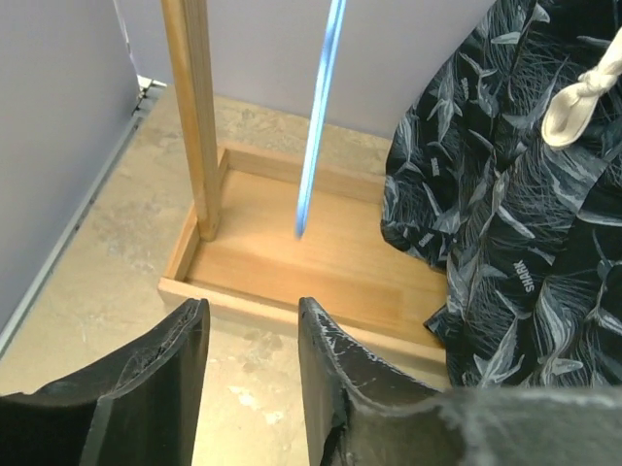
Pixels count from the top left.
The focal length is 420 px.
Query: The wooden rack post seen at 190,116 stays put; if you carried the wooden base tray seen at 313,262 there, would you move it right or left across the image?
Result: left
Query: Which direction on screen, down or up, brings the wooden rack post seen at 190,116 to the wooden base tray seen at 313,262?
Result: down
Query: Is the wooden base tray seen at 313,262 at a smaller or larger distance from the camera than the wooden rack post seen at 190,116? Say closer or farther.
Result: farther
